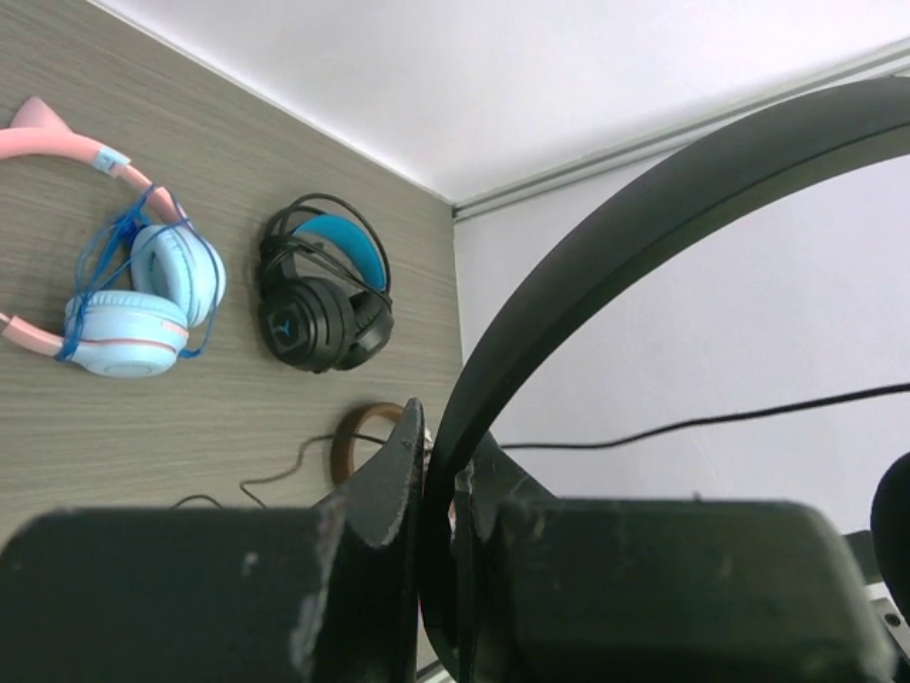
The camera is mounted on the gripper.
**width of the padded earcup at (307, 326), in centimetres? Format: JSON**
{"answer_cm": 9.7}

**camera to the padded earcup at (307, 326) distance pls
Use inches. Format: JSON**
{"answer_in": 21.9}

